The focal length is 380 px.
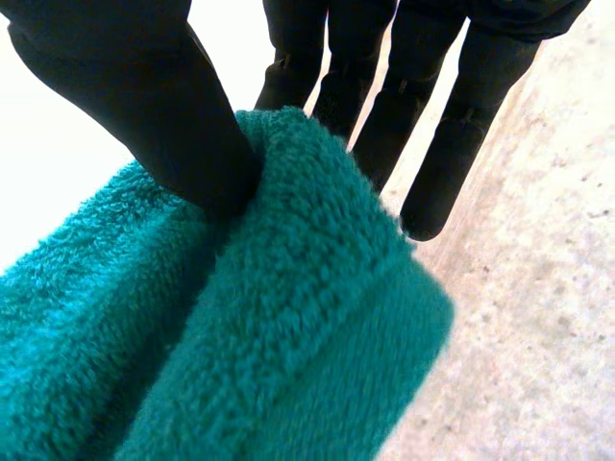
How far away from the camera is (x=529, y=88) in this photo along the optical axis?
58.7 centimetres

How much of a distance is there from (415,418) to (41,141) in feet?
2.73

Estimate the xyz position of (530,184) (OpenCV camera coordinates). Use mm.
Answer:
(352, -66, 583)

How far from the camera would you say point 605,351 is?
19.92 inches

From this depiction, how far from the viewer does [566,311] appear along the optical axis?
540mm

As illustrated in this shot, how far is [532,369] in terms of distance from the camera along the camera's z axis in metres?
0.56

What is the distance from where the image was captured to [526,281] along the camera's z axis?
576 millimetres

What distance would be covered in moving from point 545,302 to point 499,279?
6.9cm

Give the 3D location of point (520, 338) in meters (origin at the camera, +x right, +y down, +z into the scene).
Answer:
(0.329, 0.169, 0.571)

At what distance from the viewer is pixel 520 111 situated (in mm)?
595

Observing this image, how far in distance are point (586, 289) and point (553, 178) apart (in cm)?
16.8

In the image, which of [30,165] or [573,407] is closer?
[573,407]

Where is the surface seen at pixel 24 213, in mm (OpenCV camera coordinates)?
(-531, -26, 712)

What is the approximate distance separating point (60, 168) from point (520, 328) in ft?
2.77

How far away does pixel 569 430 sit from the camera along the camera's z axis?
1.707 feet

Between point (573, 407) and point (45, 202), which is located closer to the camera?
point (573, 407)

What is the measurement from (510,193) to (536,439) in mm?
365

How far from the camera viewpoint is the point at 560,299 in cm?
54.6

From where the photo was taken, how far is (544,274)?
22.14 inches

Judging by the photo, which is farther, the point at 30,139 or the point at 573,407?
the point at 30,139

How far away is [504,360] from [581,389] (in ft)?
0.33
